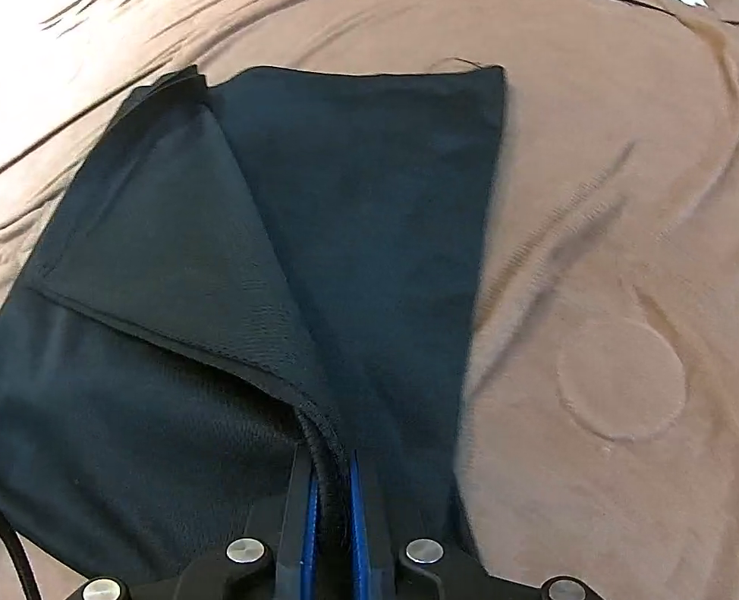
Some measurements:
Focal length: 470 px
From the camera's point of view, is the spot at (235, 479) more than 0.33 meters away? No.
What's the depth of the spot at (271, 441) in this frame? 0.158 meters.
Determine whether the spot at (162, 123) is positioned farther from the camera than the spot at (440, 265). Yes.
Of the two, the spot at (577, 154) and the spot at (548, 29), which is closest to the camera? The spot at (577, 154).
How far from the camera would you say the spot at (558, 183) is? 0.230 meters.
